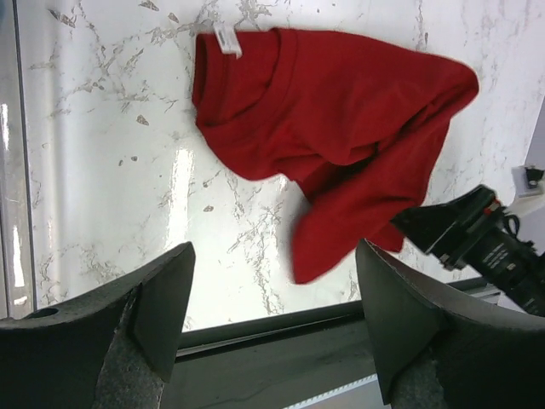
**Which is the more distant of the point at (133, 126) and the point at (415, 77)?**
point at (415, 77)

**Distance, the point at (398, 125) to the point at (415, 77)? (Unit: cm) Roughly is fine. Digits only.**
5

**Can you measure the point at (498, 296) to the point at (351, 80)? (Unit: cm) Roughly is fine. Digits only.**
72

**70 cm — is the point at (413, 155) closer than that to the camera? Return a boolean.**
true

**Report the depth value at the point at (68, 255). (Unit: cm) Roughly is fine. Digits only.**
28

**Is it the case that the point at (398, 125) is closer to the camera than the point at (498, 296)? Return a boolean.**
true

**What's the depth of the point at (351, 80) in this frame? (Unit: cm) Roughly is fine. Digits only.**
34

